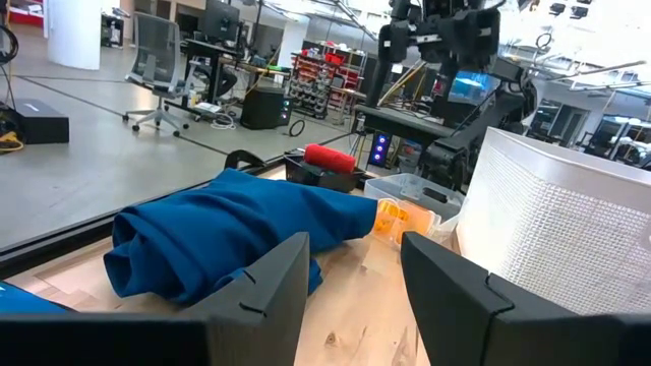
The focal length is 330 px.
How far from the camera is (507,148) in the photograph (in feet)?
1.495

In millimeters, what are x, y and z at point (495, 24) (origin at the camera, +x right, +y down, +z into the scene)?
(236, -228, 461)

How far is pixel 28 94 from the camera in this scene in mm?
3464

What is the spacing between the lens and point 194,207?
333mm

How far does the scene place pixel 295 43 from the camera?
16.712 ft

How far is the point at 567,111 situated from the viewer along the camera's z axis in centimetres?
473.0

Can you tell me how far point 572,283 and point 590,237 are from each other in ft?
0.184

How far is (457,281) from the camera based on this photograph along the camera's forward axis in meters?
0.071

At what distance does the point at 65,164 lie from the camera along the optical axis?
233.3cm

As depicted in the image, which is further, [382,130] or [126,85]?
[126,85]

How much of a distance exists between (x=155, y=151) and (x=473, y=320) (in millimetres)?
3361

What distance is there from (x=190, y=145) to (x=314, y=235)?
333.0 cm

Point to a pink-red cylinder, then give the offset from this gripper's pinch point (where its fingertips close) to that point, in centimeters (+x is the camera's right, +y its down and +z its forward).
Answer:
[331, 158], offset (-0.5, -7.7, 57.1)

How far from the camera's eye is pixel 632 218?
0.316 meters

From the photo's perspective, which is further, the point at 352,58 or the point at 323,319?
the point at 352,58

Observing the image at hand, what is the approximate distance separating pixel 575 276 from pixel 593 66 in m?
5.706

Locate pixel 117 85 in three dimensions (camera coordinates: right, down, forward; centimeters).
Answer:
(-311.1, -147.9, 480.9)

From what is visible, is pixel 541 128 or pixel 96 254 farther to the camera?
pixel 541 128
